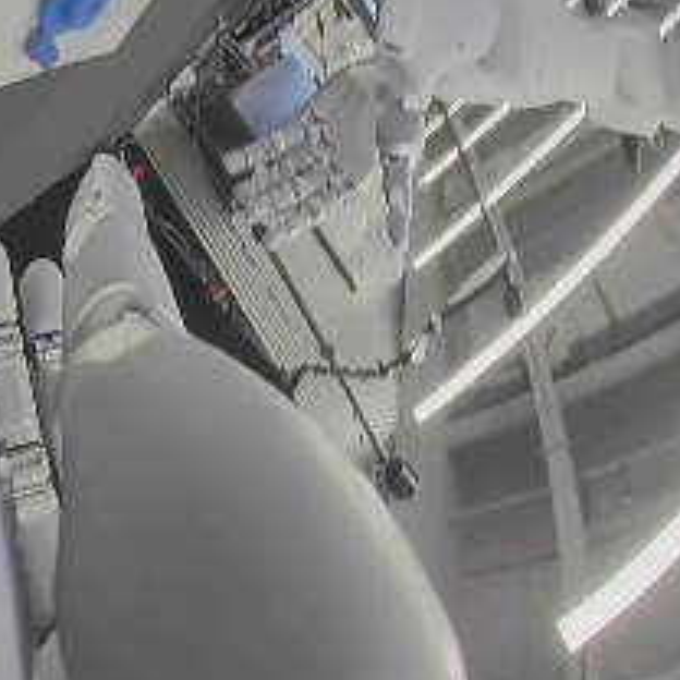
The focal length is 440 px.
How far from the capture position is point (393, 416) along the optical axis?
278.9cm

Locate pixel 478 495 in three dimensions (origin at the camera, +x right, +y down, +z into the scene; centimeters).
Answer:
(107.9, 89.6, 329.3)

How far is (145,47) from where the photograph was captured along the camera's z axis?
48.4cm

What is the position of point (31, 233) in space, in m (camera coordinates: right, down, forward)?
(-0.732, -0.221, 0.876)

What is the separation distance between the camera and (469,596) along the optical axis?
111.61 inches

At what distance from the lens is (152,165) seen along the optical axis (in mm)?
991

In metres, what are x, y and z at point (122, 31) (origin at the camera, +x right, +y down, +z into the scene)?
(-0.198, -0.256, 0.366)

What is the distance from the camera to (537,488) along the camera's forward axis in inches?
121.83

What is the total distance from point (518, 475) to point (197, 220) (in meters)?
2.916

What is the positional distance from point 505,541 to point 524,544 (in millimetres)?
141

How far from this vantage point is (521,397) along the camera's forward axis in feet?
11.621

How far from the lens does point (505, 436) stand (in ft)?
11.310

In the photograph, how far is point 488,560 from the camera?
9.657 feet

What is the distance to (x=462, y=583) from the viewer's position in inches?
114.72
